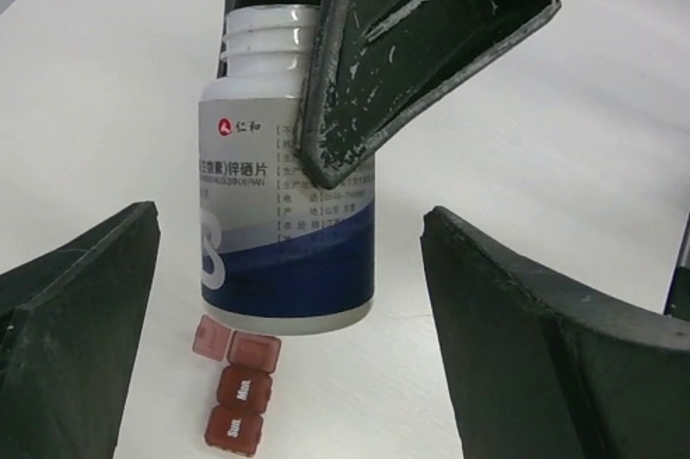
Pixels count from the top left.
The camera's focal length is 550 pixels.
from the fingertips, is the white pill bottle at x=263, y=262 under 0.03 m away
yes
